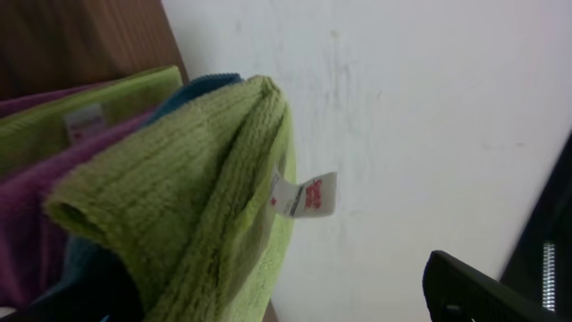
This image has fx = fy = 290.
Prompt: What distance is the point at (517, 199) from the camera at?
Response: approximately 33.4 cm

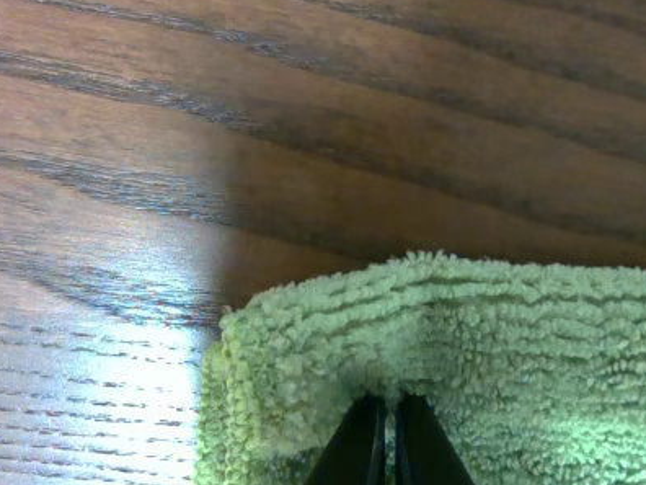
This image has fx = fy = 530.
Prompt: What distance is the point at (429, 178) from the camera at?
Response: approximately 9.0 cm

